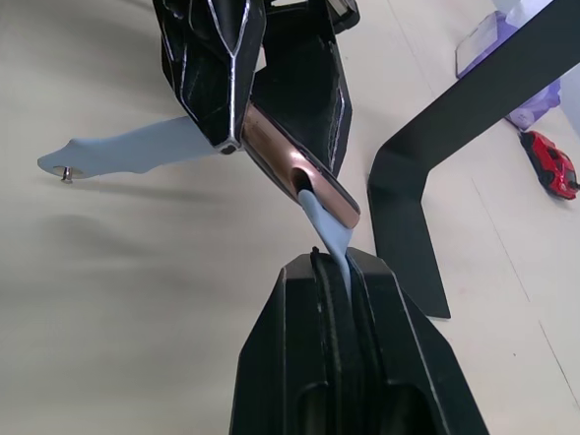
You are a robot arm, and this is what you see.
Input: Estimate the camera's range to the surface at (250,133). Use a full sentence.
Output: Relative to the camera, the surface at (250,133) sits at a depth of 8.2 centimetres.
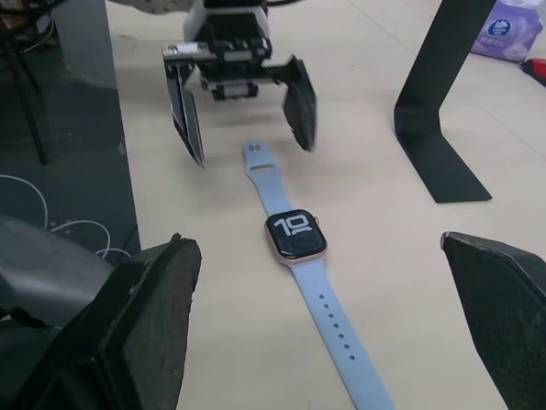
Input: Estimate the camera's range to the surface at (191,44). Use a full sentence.
Output: Relative to the camera, the surface at (191,44) sits at a depth of 25.7 centimetres.
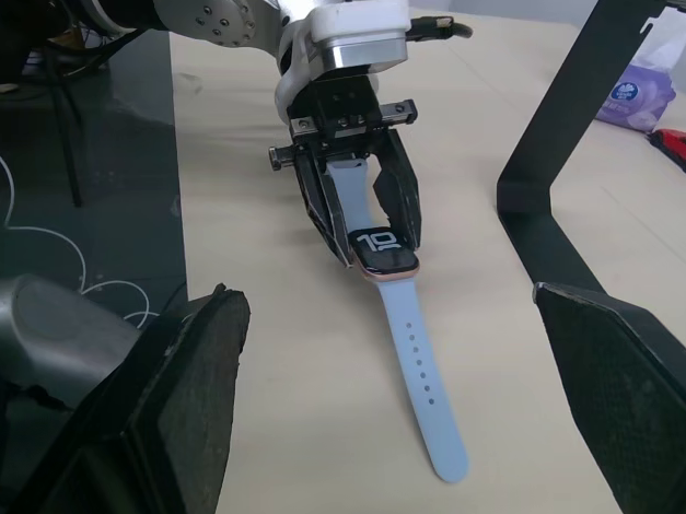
Input: Estimate the camera's range to the surface at (485,250). Use a full sentence.
Output: Relative to the camera, the surface at (485,250) sits at a depth of 32.4 centimetres.
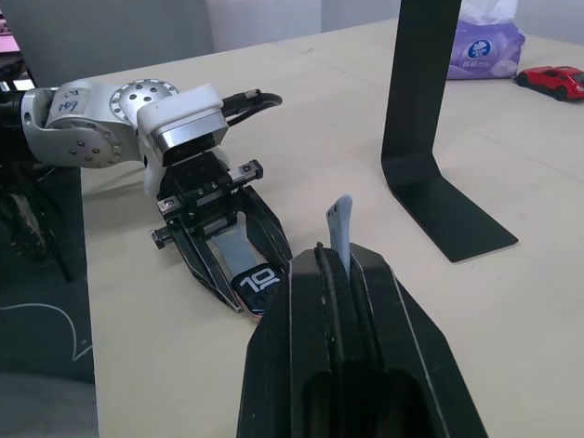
Input: Estimate the camera's range to the surface at (161,297). Use a full sentence.
Output: Relative to the camera, the surface at (161,297) sits at a depth of 24.0 centimetres.
